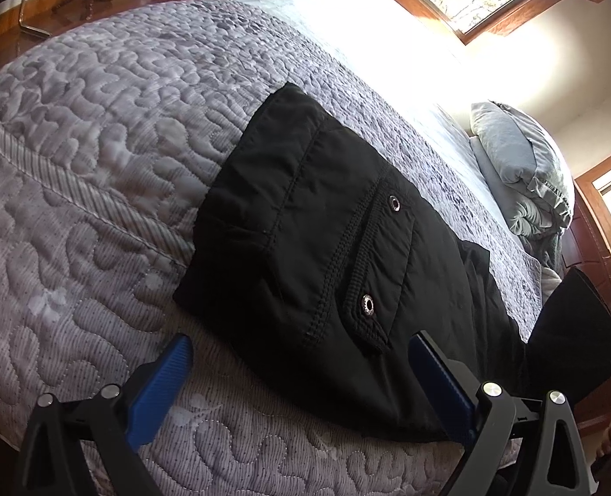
Input: Estimate depth: pixel (275, 232).
Output: 115 millimeters
Input: whats closer to the camera pixel (312, 260) or pixel (348, 172)
Output: pixel (312, 260)
Input: Camera-to-pixel (289, 214) range?
Output: 129 millimeters
Input: What's the z-distance of pixel (220, 130) from the camera?
Output: 176 millimeters
Input: Not the pixel distance, the real one: how far is pixel (275, 232) from pixel (289, 214)?
Output: 18 millimeters
